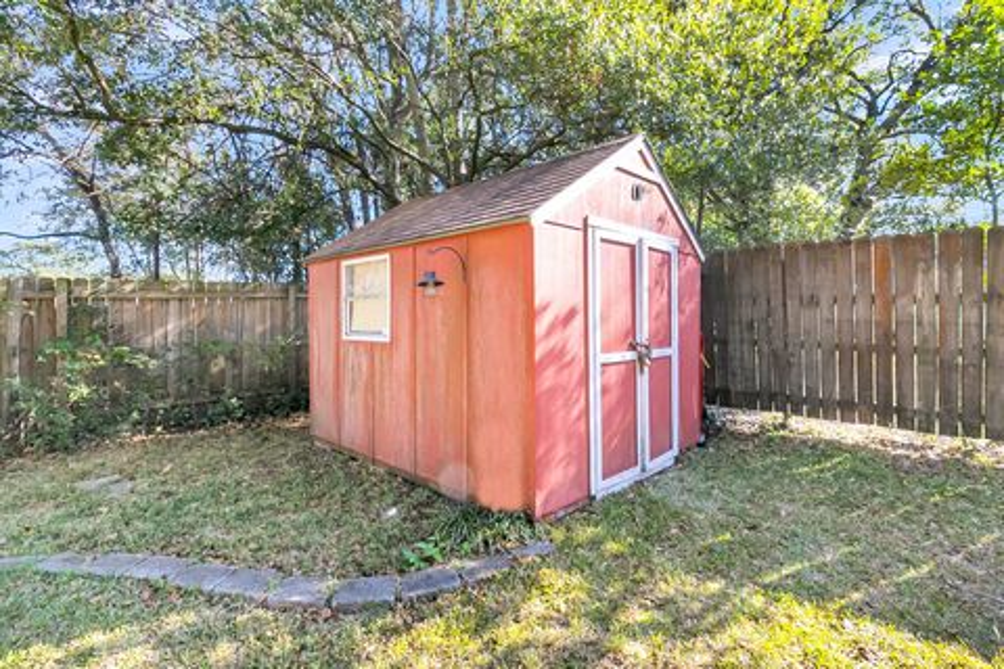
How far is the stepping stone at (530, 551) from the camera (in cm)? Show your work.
Opposite edges: (511, 554), (553, 546)
Physical size ≈ 28.1 cm
Apparent size = √((553 - 511)² + (554 - 546)²) = 43 px
Focal length ≈ 480 px
Depth = focal length · physical size / apparent size = 480 · 28.1 / 43 = 313.7 cm
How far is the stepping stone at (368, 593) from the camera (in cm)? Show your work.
Opposite edges: (332, 596), (398, 587)
Physical size ≈ 37.9 cm
Apparent size = √((398 - 332)² + (596 - 587)²) = 67 px
Depth = focal length · physical size / apparent size = 480 · 37.9 / 67 = 271.5 cm
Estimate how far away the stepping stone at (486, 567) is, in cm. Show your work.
Opposite edges: (460, 574), (512, 561)
Physical size ≈ 33.3 cm
Apparent size = √((512 - 460)² + (574 - 561)²) = 54 px
Depth = focal length · physical size / apparent size = 480 · 33.3 / 54 = 296.0 cm
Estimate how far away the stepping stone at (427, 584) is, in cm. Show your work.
Opposite edges: (400, 590), (459, 575)
Physical size ≈ 36.2 cm
Apparent size = √((459 - 400)² + (590 - 575)²) = 61 px
Depth = focal length · physical size / apparent size = 480 · 36.2 / 61 = 284.9 cm
